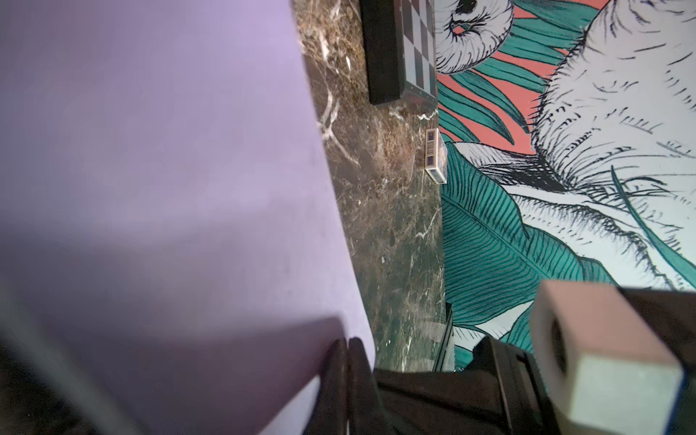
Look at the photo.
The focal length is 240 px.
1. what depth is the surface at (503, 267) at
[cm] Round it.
53 centimeters
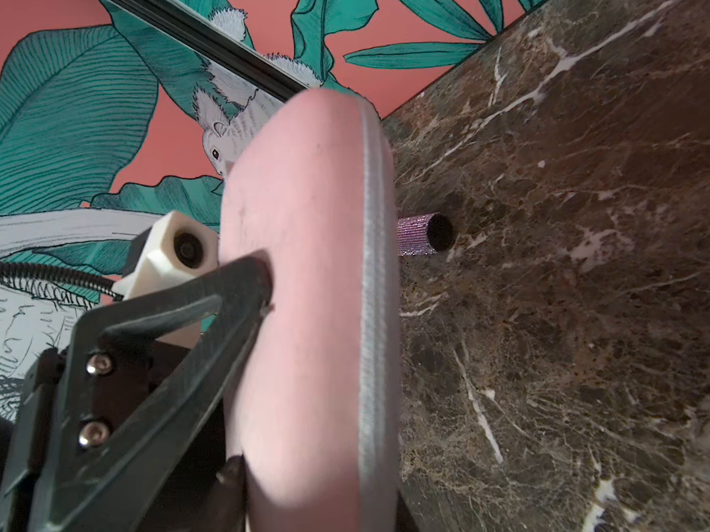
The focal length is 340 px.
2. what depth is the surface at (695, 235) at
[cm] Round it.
21 centimeters
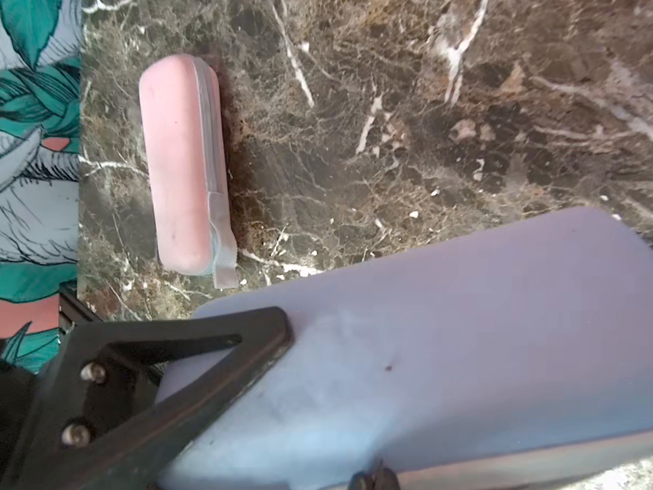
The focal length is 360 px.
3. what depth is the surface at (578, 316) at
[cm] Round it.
9 centimeters
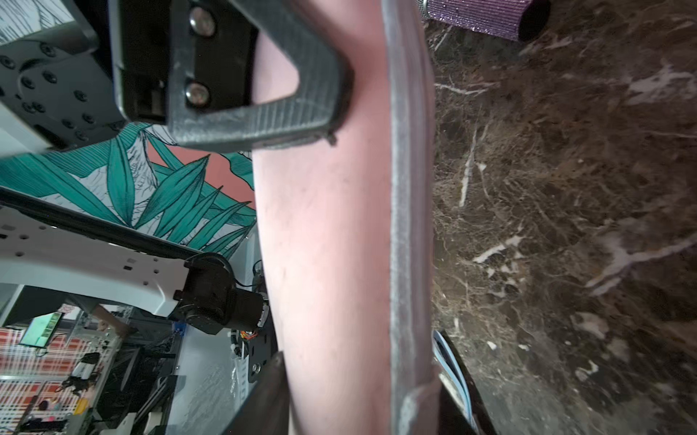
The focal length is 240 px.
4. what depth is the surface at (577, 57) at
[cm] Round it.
21 centimeters
